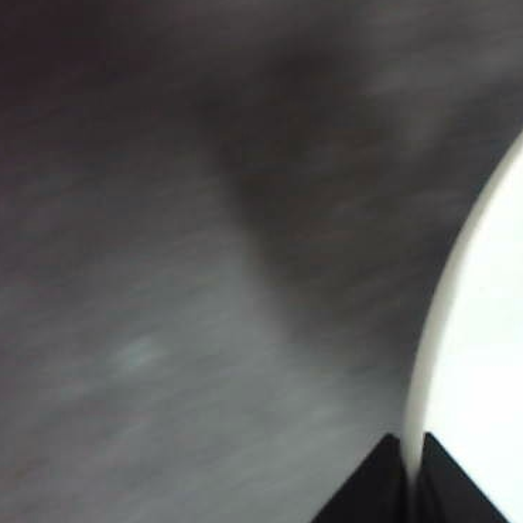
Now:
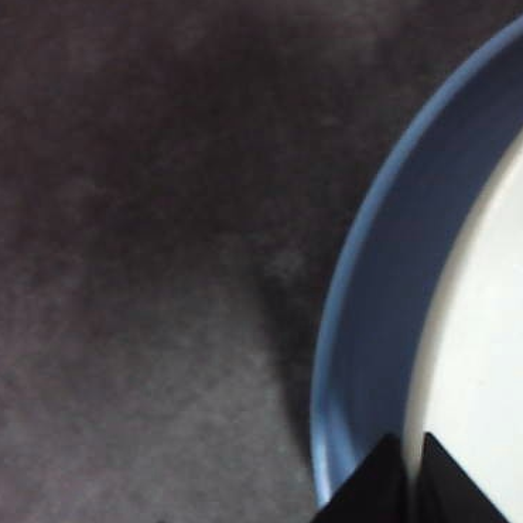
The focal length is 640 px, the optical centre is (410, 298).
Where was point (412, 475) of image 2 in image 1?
on the gripper
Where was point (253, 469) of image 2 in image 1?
hidden
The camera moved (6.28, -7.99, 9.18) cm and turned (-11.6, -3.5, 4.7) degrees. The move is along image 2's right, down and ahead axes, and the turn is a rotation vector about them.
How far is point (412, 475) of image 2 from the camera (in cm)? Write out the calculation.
In image 1: it moves with the camera, so can't triangulate
Depth by eye ≈ 10.3 cm
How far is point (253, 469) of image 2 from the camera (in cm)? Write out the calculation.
In image 1: hidden, so can't triangulate
Depth by eye ≈ 16.0 cm
